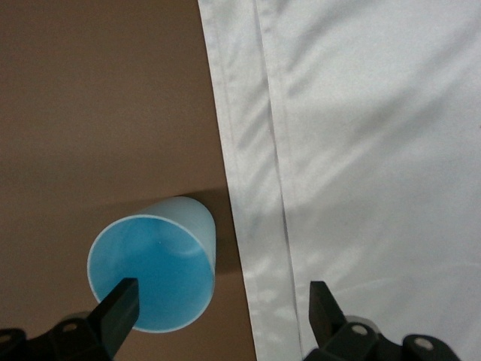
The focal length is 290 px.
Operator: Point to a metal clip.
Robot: Not in frame.
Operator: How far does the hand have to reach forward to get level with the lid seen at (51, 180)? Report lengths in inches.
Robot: Not in view.
Operator: Which way, and how far, should the hand shift sideways to be centered on the cloth seen at (360, 150)? Report lengths in inches.
Robot: Right: 4 inches.
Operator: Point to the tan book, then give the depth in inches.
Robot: Not in this picture.
